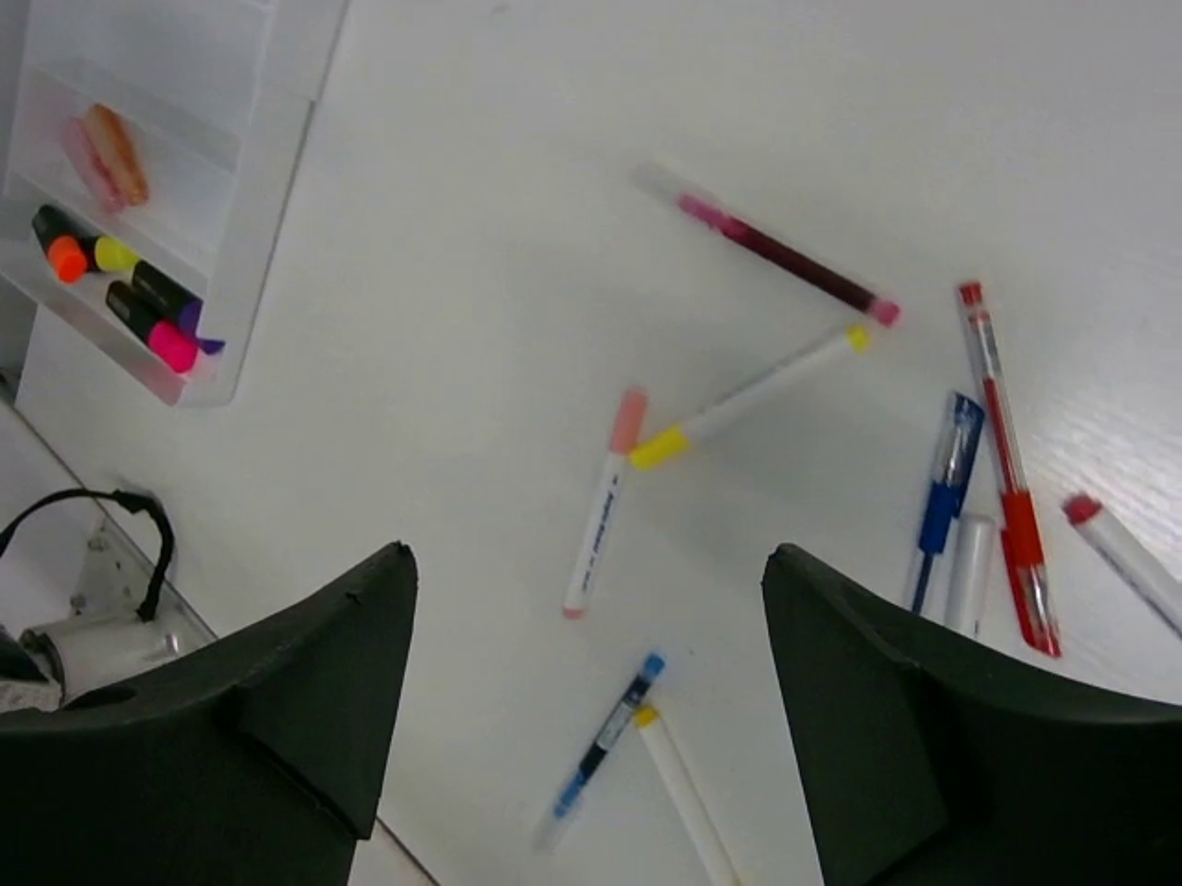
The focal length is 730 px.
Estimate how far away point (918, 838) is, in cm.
8.0
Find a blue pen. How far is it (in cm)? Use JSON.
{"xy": [617, 720], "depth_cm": 37.0}
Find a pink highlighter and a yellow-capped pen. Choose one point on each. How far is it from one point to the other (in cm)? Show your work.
Pink highlighter: at (76, 146), depth ≈ 54.9 cm
Yellow-capped pen: at (678, 438), depth ≈ 34.6 cm
Gap in the image plane ≈ 49.4 cm
Depth gap = 54.9 − 34.6 = 20.3 cm
Total distance = √(gap in the image plane² + depth gap²) = √(49.4² + 20.3²) = 53.4 cm
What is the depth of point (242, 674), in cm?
8.1
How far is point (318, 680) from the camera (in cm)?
9.5
